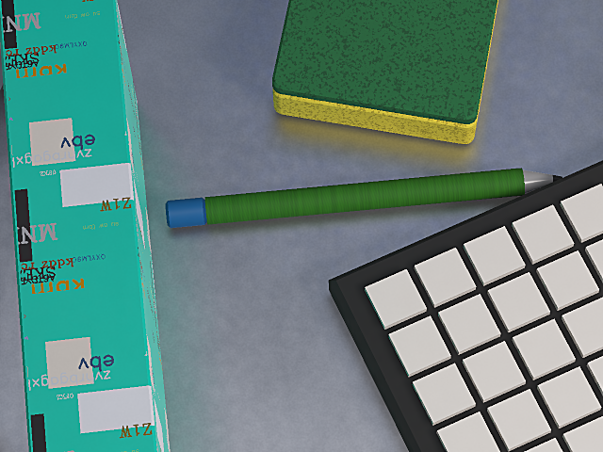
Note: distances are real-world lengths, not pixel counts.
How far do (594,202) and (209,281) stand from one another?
13.8 cm

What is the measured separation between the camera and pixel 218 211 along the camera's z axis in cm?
79.9

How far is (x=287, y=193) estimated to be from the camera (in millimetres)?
801

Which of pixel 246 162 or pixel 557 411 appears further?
pixel 246 162

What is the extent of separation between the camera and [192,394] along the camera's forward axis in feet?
2.571

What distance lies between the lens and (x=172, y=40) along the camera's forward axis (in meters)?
0.835

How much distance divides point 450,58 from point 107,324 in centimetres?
17.9

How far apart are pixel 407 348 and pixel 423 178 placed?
0.223 feet

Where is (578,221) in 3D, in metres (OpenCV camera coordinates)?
(0.097, -0.001, 0.787)

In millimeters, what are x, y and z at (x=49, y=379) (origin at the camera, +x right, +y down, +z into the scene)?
(-77, 47, 692)

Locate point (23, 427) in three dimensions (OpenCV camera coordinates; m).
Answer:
(-0.096, 0.070, 0.780)

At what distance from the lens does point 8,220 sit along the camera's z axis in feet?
2.655

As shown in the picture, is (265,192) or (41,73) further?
(265,192)

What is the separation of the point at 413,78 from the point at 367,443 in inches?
5.15

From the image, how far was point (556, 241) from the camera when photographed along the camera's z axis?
30.88 inches

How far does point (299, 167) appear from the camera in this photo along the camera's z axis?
32.09 inches

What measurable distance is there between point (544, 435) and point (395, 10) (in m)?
0.164

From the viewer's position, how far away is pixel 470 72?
0.801m

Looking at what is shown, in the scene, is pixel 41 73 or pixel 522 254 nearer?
pixel 41 73

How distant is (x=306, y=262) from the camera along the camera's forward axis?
801 mm

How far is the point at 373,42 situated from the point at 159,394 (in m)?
0.154
